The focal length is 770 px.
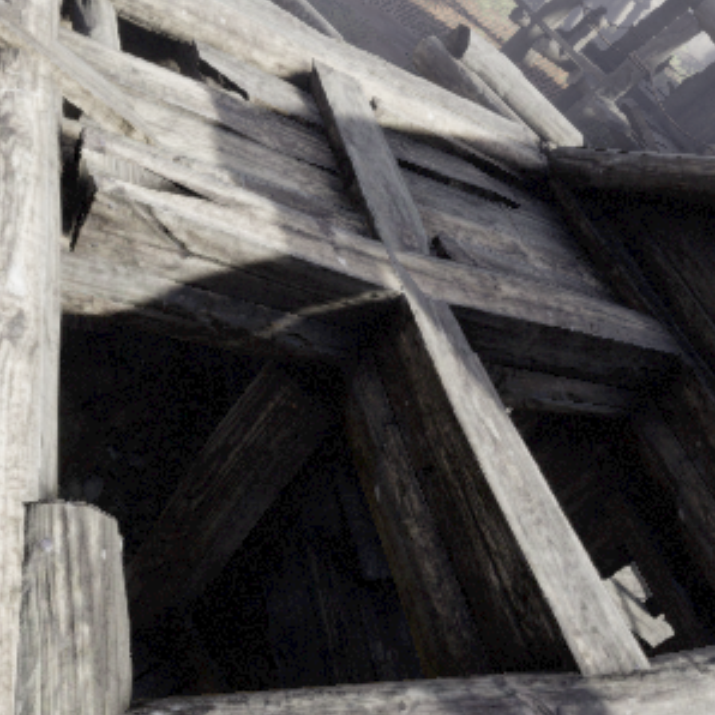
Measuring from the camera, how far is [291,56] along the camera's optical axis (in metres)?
5.13

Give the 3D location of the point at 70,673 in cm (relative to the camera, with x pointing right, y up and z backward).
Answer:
(-65, -71, -189)

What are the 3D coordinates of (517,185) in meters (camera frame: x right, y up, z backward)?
(1.38, 1.48, -6.37)

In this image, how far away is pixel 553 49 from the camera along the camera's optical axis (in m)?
13.2

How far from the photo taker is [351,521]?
6.72 m

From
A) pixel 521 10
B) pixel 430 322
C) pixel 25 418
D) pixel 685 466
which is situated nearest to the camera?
pixel 25 418

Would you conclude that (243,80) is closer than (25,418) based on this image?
No

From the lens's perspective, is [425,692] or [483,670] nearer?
[425,692]

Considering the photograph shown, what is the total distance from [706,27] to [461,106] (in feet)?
24.2

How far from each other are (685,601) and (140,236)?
13.7ft

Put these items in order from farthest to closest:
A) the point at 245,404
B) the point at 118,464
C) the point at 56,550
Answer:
the point at 118,464
the point at 245,404
the point at 56,550

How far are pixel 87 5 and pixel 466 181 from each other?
2.76 meters

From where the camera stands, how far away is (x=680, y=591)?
5150 mm

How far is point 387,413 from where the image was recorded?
389cm

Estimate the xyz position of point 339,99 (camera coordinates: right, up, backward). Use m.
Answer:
(-0.11, 1.74, -5.04)

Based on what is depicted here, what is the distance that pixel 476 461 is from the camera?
10.7ft

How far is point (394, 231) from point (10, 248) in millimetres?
2204

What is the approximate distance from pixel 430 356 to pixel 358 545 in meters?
3.35

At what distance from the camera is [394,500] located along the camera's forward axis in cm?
367

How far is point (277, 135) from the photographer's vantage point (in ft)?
15.1

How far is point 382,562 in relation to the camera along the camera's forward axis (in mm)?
6548

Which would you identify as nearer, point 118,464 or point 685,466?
point 685,466

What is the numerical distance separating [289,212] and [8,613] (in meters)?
2.36
